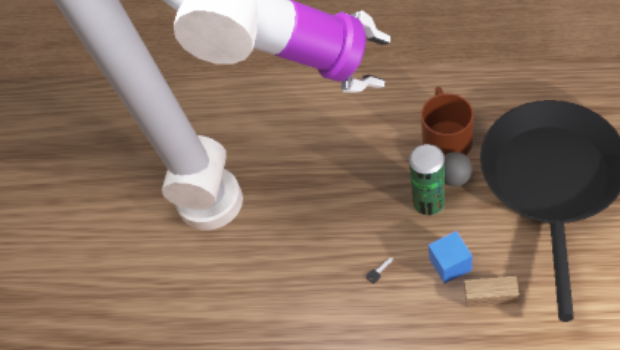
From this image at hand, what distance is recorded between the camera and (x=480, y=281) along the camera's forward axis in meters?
1.131

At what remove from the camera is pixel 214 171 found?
1218 millimetres

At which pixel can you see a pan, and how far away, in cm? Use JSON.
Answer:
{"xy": [555, 171], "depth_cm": 124.4}

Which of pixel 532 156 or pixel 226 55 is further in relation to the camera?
pixel 532 156

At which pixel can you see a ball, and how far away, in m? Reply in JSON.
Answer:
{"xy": [457, 169], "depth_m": 1.221}

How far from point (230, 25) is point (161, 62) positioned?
1678mm

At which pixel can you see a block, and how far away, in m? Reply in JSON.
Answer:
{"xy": [491, 291], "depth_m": 1.120}

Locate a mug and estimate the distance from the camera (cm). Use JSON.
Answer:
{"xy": [448, 121], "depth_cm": 133.2}

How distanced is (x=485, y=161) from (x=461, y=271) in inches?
7.70

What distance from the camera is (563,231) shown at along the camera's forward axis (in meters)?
1.138

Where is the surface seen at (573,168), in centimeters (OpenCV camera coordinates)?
(43.8, -1.2, 124.2)

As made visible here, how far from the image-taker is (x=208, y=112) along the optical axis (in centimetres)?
142.9

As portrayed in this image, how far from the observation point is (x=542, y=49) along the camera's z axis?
7.344 feet

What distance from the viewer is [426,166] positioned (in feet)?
3.725

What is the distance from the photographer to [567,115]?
1274 mm

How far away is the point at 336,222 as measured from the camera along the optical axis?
126.3cm

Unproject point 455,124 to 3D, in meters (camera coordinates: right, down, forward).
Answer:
(0.253, -0.089, 1.327)

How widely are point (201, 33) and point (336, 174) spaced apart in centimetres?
53.9

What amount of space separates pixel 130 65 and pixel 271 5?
244 mm
